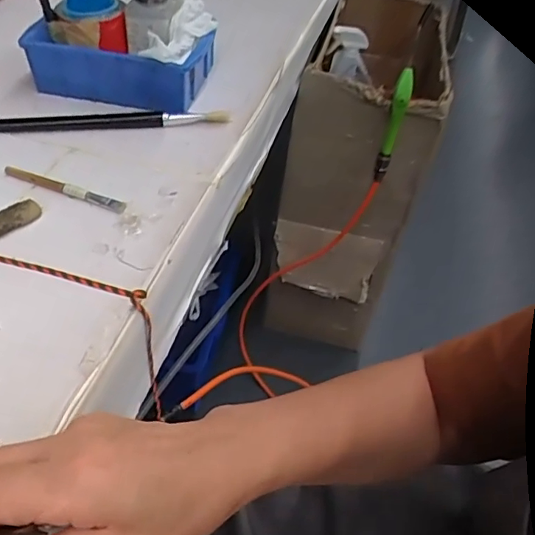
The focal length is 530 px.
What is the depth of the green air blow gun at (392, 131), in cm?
84.7
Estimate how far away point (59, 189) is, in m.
0.497
